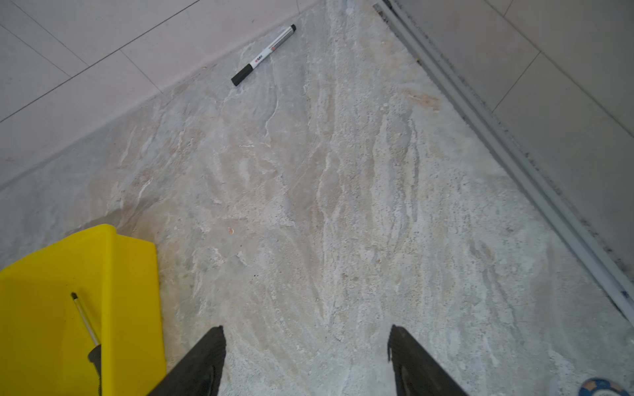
Compare the depth of the spot at pixel [328, 190] and the spot at pixel [179, 93]; which is closer to the camera?
Answer:
spot at pixel [328, 190]
If I drew a straight line from the spot at pixel [174, 184] to the spot at pixel [481, 108], how long would it be in millimeters? Just the number.
Answer:
483
How far does the camera sit from the spot at pixel [513, 304] in millimeters? Just the number.
Answer:
227
Now find how far the spot at pixel [172, 342] is from the spot at pixel [179, 93]. (in millimeters) Just the number.
Answer:
408
I want the depth gap: how far behind the spot at pixel [481, 108] is the spot at pixel [174, 184] in millimeters? Just the number.
Answer:
62
